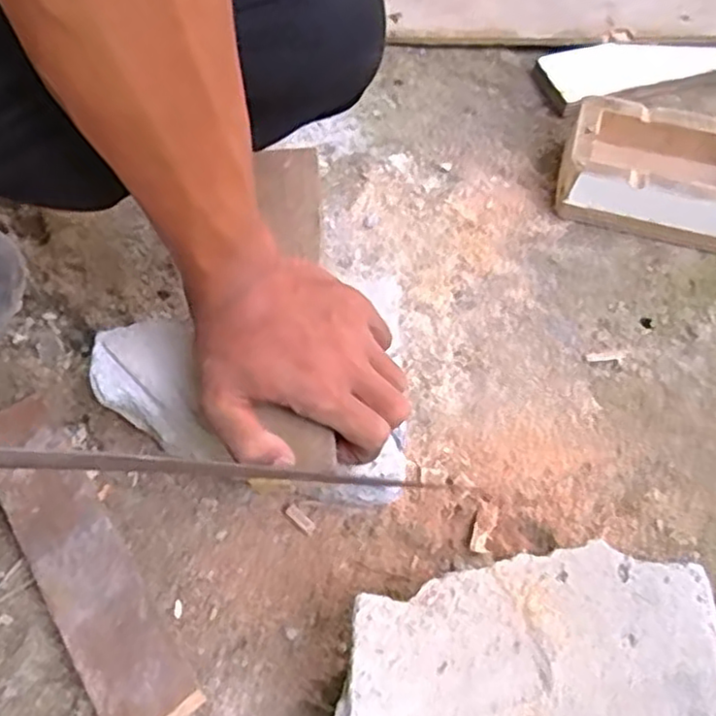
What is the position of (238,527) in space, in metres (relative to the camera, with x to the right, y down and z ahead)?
(-0.079, 0.111, 0.485)

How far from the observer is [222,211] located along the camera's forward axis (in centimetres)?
32.2

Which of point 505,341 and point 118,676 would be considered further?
point 505,341

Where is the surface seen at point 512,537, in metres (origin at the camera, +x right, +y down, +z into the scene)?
(0.102, 0.118, 0.483)

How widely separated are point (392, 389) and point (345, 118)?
35.0cm

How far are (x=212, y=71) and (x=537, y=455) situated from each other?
34.8cm

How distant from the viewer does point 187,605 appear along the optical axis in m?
0.457

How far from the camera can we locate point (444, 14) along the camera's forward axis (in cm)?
69.9

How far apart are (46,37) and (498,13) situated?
572mm

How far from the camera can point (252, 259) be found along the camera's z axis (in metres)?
0.372

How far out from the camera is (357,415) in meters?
0.385

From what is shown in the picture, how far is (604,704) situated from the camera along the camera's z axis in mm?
363

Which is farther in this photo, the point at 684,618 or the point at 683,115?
the point at 683,115

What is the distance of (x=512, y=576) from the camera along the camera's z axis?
0.394 m

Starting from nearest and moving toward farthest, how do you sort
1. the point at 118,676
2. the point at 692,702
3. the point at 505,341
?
the point at 692,702 < the point at 118,676 < the point at 505,341

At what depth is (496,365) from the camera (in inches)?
20.96

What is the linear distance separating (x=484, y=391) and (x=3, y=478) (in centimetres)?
32.2

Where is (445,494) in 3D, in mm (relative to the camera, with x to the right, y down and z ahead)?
(60, 92, 498)

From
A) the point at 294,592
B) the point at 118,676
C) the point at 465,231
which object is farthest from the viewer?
the point at 465,231

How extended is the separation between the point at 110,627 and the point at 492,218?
1.344 feet

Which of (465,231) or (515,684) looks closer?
(515,684)

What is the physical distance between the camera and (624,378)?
1.743 feet

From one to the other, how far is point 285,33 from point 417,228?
29.7 cm
